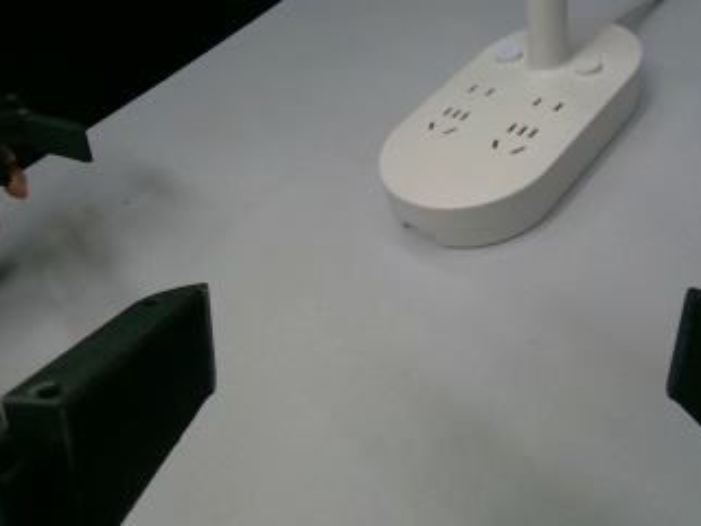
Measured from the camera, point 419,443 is 19.0 centimeters away.
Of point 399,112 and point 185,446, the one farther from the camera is point 399,112.
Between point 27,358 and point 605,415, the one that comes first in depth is point 605,415.
